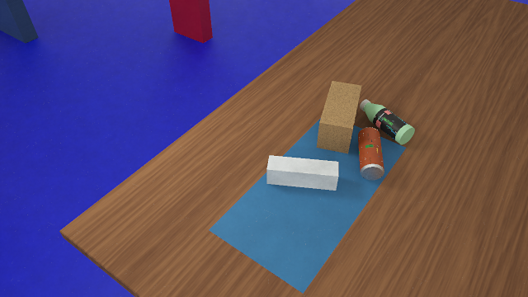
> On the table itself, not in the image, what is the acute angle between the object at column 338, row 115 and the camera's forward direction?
17 degrees.
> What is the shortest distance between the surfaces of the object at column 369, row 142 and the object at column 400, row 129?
0.03 m.
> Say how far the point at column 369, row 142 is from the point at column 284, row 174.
0.22 m.
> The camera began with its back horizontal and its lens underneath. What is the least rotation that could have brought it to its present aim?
46 degrees.
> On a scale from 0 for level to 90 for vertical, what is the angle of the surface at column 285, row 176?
90 degrees.
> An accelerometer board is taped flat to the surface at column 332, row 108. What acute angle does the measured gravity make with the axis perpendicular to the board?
0 degrees.
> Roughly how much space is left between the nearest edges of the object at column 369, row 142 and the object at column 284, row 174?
0.05 m.
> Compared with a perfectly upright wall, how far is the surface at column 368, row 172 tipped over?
0 degrees.
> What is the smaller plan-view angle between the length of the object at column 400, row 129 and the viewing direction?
33 degrees.
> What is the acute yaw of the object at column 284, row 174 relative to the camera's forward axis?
82 degrees.
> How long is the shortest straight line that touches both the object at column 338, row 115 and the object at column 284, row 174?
0.08 m.
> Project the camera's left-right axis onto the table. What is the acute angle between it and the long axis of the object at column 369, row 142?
83 degrees.
